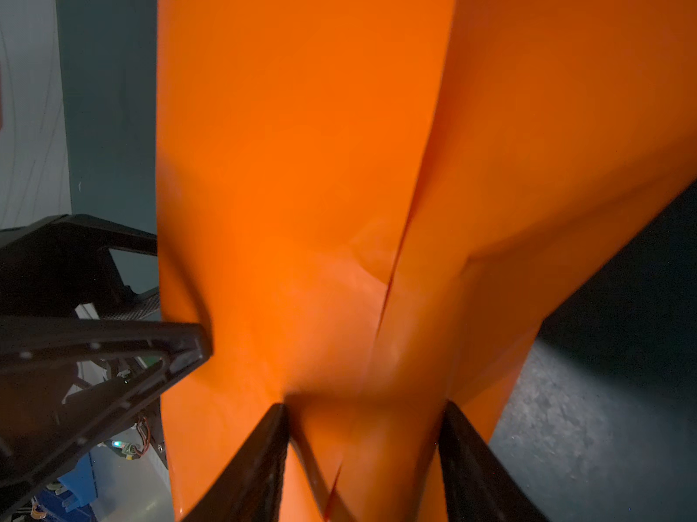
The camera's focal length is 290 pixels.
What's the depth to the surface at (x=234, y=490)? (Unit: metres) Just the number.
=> 0.062
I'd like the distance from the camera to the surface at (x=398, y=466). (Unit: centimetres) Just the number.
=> 7.9
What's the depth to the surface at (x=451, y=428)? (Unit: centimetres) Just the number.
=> 7.9
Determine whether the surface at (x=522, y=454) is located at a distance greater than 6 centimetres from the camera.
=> yes
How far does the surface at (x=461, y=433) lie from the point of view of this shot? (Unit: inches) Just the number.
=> 3.0
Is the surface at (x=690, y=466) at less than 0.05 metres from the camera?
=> no
